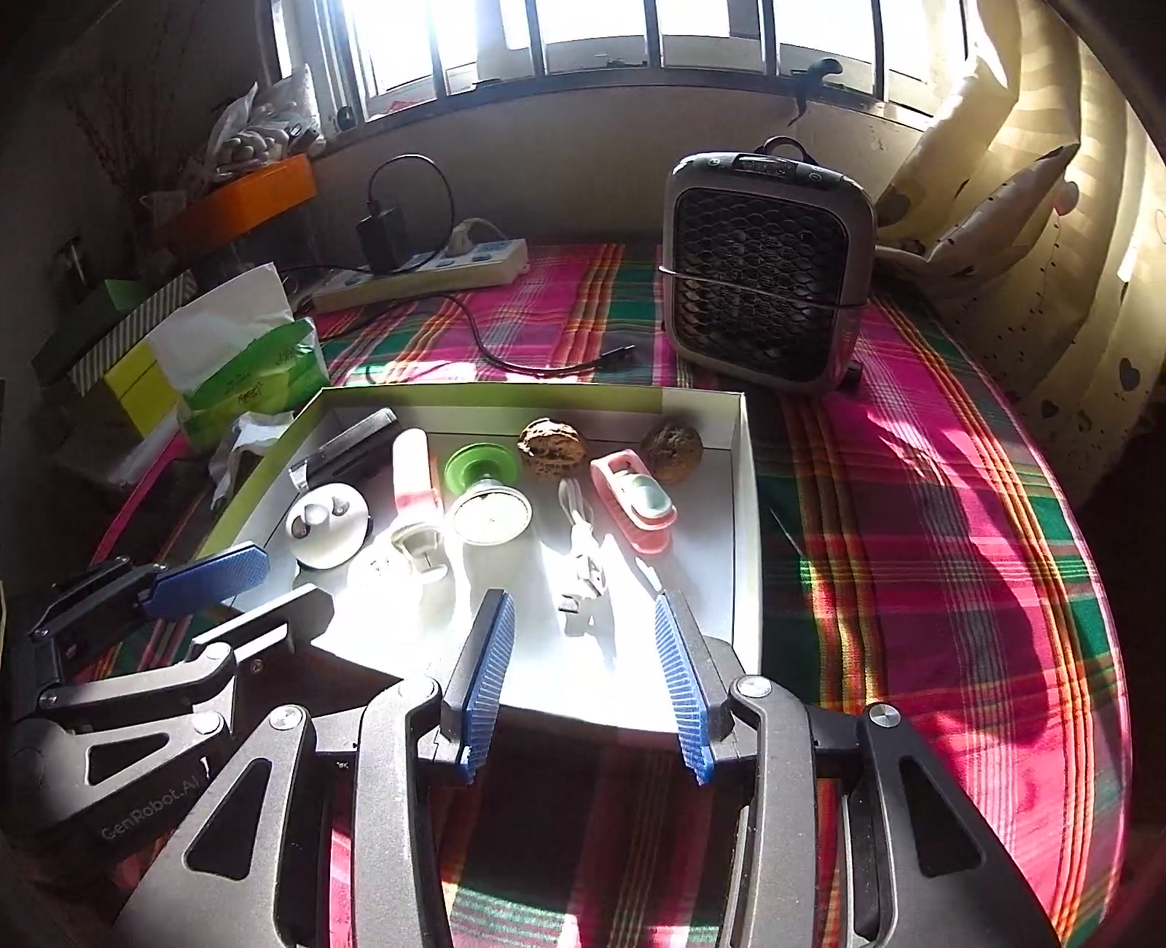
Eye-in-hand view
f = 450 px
- the pink clip located at column 629, row 491 long side: 0.046 m
- camera-to-green-rimmed disc located at column 487, row 459 distance: 0.190 m
